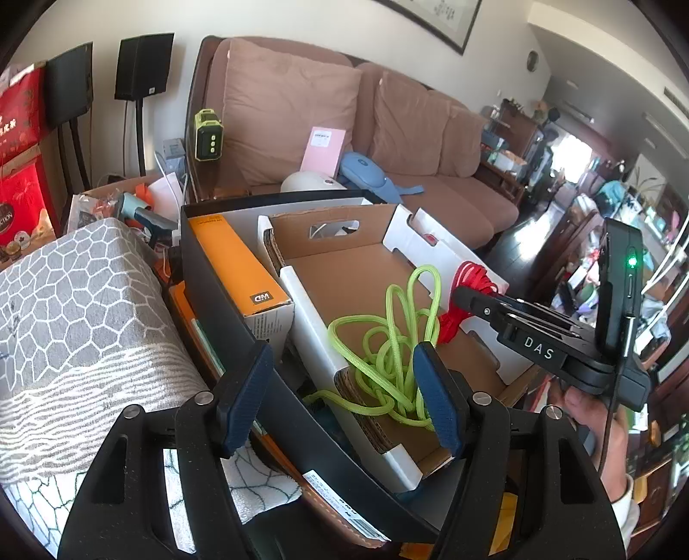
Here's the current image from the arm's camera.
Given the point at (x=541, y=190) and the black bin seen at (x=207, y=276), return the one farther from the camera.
The point at (x=541, y=190).

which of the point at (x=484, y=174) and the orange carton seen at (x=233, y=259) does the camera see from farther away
The point at (x=484, y=174).

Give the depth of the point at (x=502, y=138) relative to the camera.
81.0 in.

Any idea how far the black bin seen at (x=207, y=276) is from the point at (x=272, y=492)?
6.8 in.

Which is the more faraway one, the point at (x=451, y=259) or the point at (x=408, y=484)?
The point at (x=451, y=259).

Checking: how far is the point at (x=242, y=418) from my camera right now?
2.8 in.

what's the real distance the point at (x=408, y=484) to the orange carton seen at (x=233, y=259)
7.7 in.

